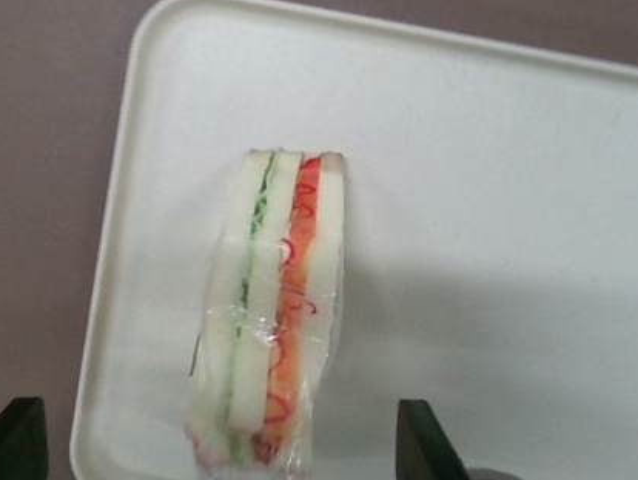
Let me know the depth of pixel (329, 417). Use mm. Roughly 310mm from the viewpoint.
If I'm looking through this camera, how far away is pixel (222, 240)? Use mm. Depth: 254mm.
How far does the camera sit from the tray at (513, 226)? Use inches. Depth: 11.7in.
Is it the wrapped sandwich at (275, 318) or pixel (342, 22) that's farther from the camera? The farther one is pixel (342, 22).
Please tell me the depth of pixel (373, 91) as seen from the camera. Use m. Pixel (373, 91) sits about 0.287m away.
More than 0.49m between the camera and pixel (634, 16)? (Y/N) N
